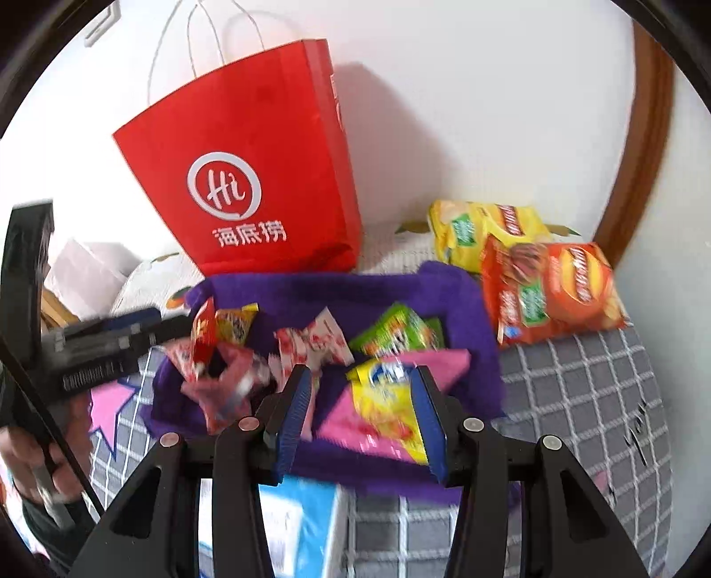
What's the range from the camera to the point at (243, 345)?
[A] 6.0 inches
[B] 11.0 inches

B

The point at (247, 166) or the point at (252, 453): which one is farther away from the camera?
[A] the point at (247, 166)
[B] the point at (252, 453)

A

Is the point at (370, 82) nearer to the camera than the point at (282, 519), or the other way round?
[A] the point at (370, 82)
[B] the point at (282, 519)

B

Camera distance of the point at (424, 483)?
[A] 6.5 inches
[B] 62.7 inches
[C] 29.5 inches
[D] 13.8 inches

A

Please verify whether the lens is less than 11 inches from the point at (339, 532).
[A] No
[B] Yes

B

What distance separates the point at (282, 519) from the point at (247, 166)?
[A] 1.7 inches
[B] 3.2 inches
[C] 11.2 inches
[D] 6.0 inches

C

